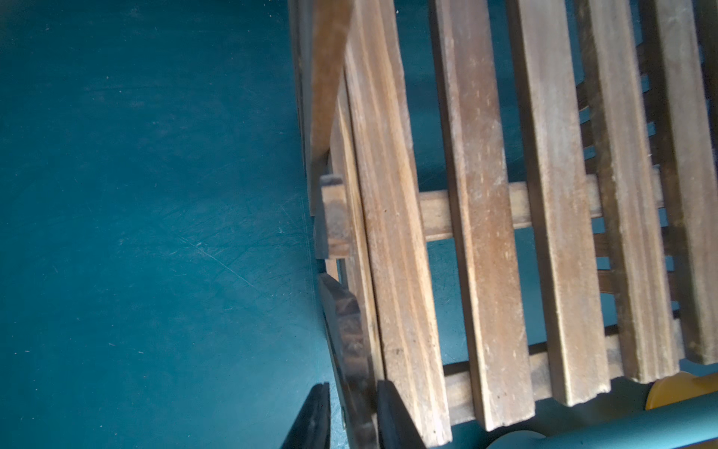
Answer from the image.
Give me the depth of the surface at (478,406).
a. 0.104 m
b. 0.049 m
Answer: a
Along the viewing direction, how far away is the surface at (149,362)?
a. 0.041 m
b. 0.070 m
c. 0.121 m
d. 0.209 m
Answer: d
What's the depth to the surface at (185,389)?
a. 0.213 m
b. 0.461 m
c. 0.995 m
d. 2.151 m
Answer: a
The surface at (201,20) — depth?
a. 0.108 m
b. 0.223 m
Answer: b
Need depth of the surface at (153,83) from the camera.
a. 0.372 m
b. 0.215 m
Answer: b
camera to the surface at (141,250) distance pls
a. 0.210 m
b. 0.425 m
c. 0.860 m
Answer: a
